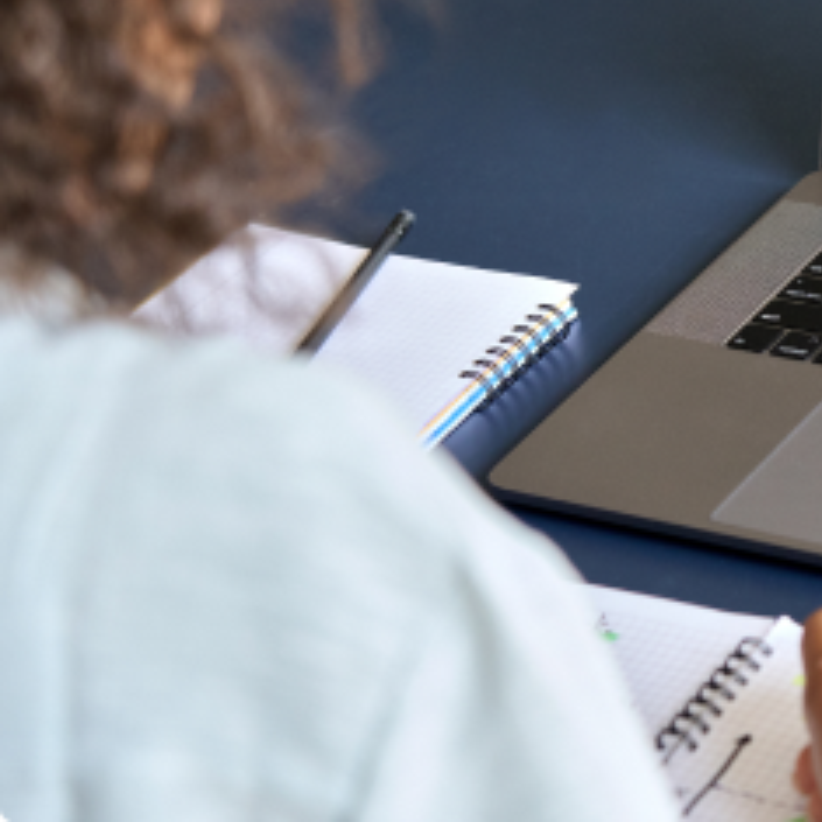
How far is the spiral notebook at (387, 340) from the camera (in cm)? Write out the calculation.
Edge pixels: (151, 295), (526, 365)
Actual span across the line of sight ≈ 15.0 cm
Apparent span = √((526 − 151)² + (365 − 295)²) = 381 px
Focal length ≈ 4190 px
Depth = focal length × actual span ÷ apparent span = 4190 × 15.0 ÷ 381 = 165.0 cm
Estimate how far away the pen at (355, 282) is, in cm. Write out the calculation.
Edge pixels: (410, 211), (302, 354)
Actual span across the line of sight ≈ 7.1 cm
Apparent span = √((410 − 302)² + (354 − 211)²) = 179 px
Depth = focal length × actual span ÷ apparent span = 4190 × 7.1 ÷ 179 = 166.2 cm
